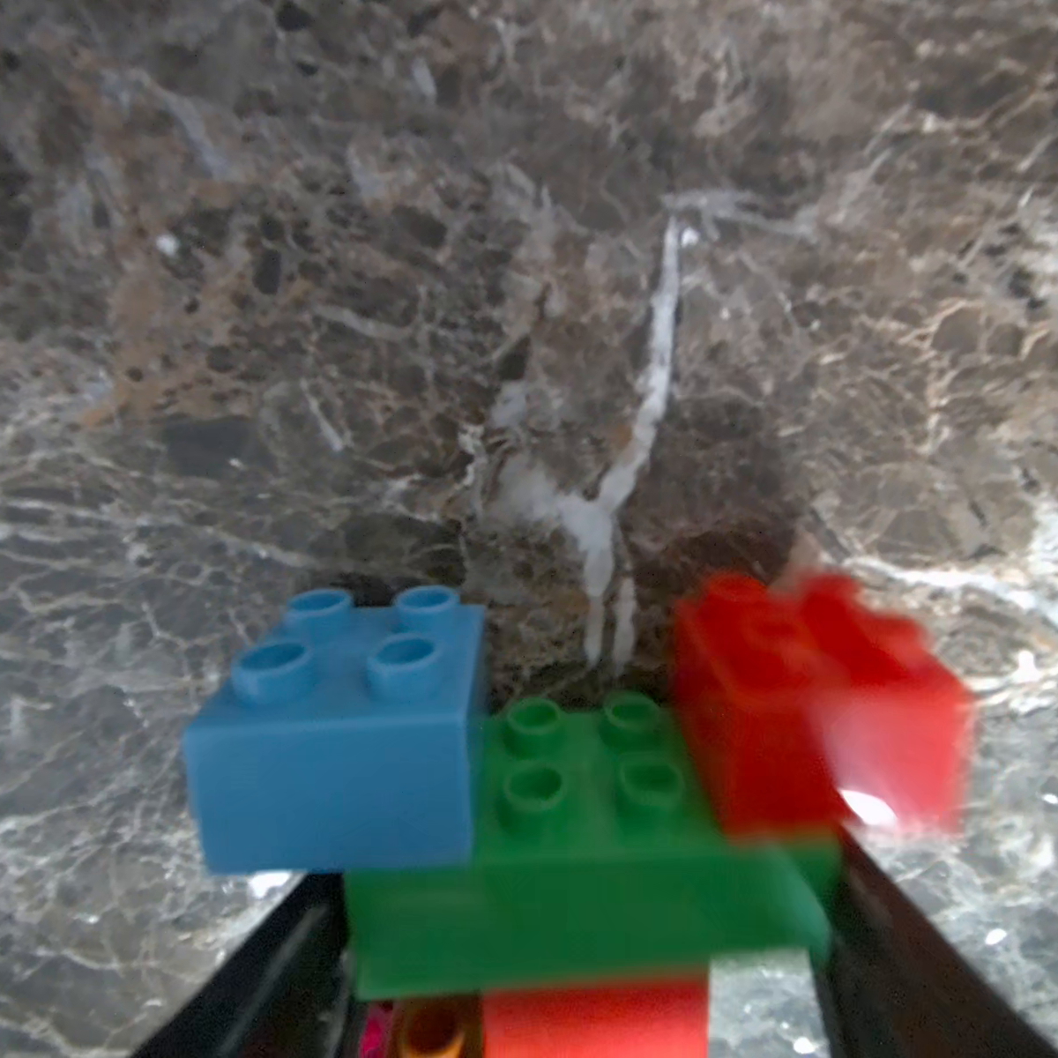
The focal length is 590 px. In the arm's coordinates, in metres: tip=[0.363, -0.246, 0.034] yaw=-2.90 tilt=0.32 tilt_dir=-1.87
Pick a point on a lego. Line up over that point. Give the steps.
Lego: at (574, 824)
Where the gripper would land: (582, 848)
Error right in the image ≈ -0.003 m
Error up in the image ≈ 0.015 m
Image right, in the arm's axes = (cos(yaw), sin(yaw)) = (cos(-2.90), sin(-2.90)) = (-0.971, -0.239)
Image up, in the arm's axes = (-sin(yaw), cos(yaw)) = (0.239, -0.971)
Move = error right × image right + error up × image up = -0.003 × (-0.971, -0.239) + 0.015 × (0.239, -0.971) = (0.006, -0.014) m
New position = tip + move = (0.363, -0.246) + (0.006, -0.014) = (0.369, -0.260) m
Distance to move = √(0.006² + (-0.014)²) = 0.015 m
Lined up already (within 0.02 m)? 0.015 < 0.02, so yes
